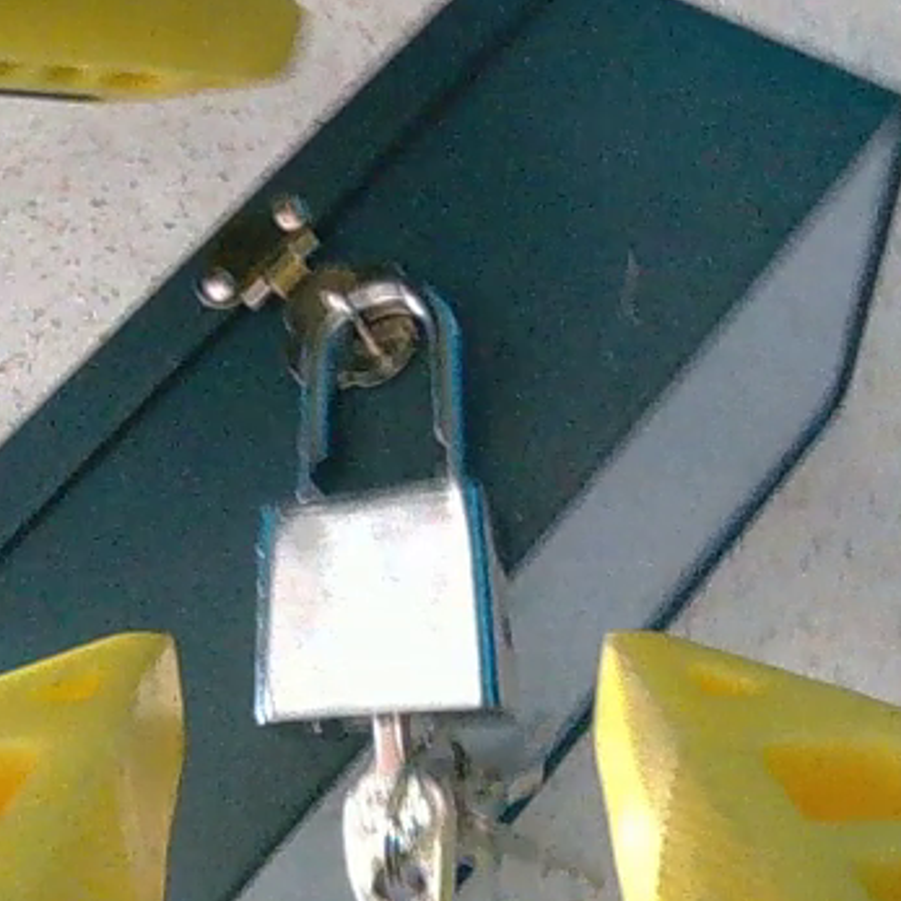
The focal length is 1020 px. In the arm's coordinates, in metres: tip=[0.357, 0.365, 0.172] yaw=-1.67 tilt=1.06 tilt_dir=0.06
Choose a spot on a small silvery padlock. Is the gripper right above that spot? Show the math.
Small silvery padlock: at (382, 621)
Going straight down, the gripper lands at: (456, 739)
Offset right in the picture ≈ -0.007 m
Offset up in the picture ≈ 0.013 m
Picture right, in the arm's axes = (cos(yaw), sin(yaw)) = (cos(-1.67), sin(-1.67)) = (-0.099, -0.995)
Picture up, in the arm's axes = (-sin(yaw), cos(yaw)) = (0.995, -0.099)
Move = offset right * picture right + offset up * picture up = -0.007 * (-0.099, -0.995) + 0.013 * (0.995, -0.099) = (0.014, 0.006) m
New position = tip + move = (0.357, 0.365) + (0.014, 0.006) = (0.371, 0.371) m
Distance to move = sqrt(0.014^2 + 0.006^2) = 0.015 m
Lined up (within 0.02 m)? 0.015 < 0.02, so yes
